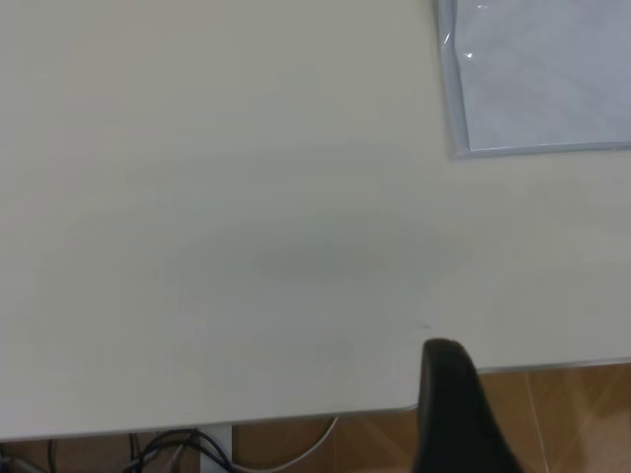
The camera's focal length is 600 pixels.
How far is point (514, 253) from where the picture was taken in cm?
50.9 cm
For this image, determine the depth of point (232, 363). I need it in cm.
47.2 cm
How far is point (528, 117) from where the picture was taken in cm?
56.1 cm
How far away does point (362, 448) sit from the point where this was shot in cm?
124.1 cm
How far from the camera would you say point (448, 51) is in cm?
59.1 cm
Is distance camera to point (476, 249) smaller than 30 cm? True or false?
False
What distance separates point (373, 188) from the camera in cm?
53.4 cm
